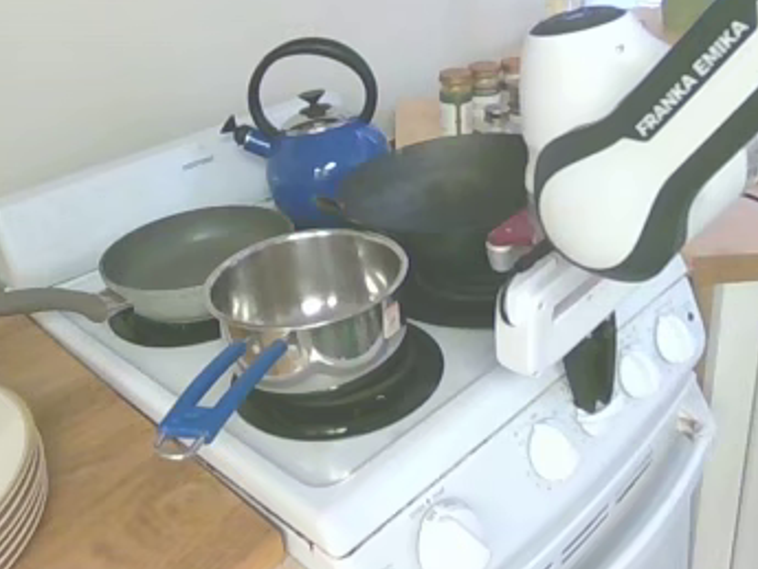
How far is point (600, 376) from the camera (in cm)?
73.1
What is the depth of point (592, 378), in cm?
72.1
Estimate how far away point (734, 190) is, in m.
0.531
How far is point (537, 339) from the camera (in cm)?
63.3
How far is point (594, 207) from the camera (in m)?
0.492
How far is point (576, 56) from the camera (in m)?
0.579
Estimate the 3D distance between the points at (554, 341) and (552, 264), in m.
0.059
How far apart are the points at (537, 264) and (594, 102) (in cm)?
13.1
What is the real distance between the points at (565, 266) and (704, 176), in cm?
20.3
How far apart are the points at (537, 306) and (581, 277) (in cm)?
5.4
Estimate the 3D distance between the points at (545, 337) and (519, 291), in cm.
4.4
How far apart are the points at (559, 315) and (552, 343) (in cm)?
2.2
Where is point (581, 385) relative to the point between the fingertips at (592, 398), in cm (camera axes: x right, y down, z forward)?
-1.3, -1.6, -1.7
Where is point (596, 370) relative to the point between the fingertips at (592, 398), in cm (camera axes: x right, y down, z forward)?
-0.4, -3.2, -3.1
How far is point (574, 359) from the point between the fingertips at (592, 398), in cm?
5.8
